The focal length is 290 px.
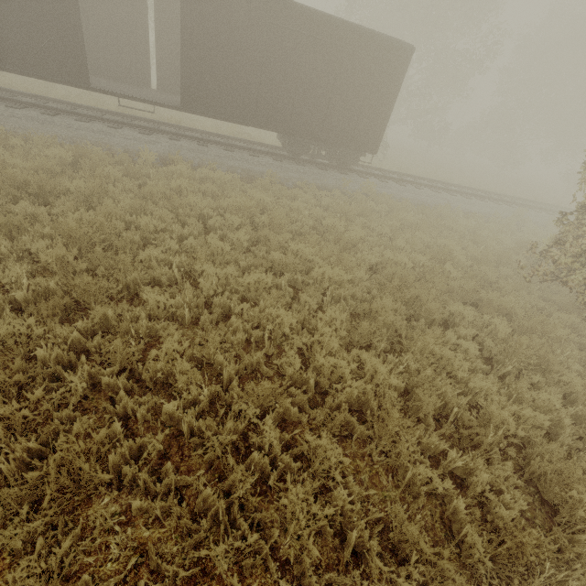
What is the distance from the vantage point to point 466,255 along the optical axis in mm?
9719

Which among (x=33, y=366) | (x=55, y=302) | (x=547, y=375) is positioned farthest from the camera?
(x=547, y=375)

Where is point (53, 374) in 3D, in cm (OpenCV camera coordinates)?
(-288, 97, 353)

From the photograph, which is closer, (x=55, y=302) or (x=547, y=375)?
(x=55, y=302)

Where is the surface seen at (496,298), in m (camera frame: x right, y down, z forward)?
(4.94, 0.14, 7.10)

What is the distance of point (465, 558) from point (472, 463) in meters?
0.97

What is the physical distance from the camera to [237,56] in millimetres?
9766

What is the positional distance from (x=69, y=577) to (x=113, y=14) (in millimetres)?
16161

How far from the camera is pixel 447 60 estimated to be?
73.9ft

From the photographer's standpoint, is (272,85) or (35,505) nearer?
(35,505)

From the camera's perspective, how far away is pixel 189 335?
4.57m

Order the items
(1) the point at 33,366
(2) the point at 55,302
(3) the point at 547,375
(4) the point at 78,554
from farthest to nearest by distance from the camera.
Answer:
(3) the point at 547,375, (2) the point at 55,302, (1) the point at 33,366, (4) the point at 78,554

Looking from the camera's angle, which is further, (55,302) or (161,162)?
(161,162)

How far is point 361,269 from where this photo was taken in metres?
6.87

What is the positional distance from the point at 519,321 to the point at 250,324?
6244 mm

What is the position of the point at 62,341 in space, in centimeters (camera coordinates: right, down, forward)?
(-297, 62, 379)

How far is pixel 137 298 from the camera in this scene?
16.6 feet

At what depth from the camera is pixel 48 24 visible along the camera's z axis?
8.54 m

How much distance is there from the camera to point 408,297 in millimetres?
6082

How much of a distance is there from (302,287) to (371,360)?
2.68 metres

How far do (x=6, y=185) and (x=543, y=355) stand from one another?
11.2m

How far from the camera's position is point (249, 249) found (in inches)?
288

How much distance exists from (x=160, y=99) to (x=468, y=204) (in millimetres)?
14709
